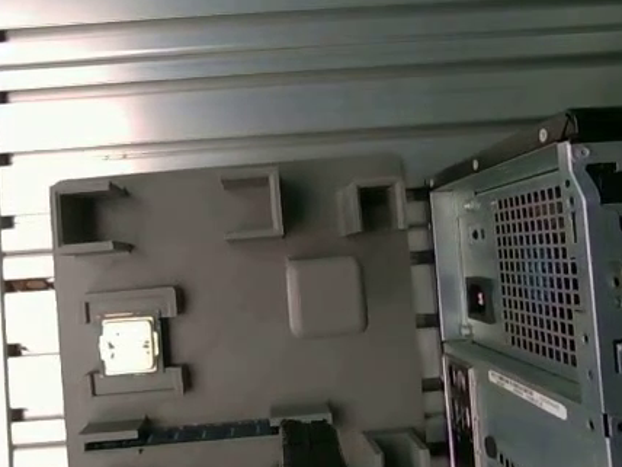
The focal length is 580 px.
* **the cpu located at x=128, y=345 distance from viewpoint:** 33.1 cm
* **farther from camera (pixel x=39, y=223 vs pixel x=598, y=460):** pixel x=39, y=223
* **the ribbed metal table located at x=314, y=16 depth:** 36.9 cm
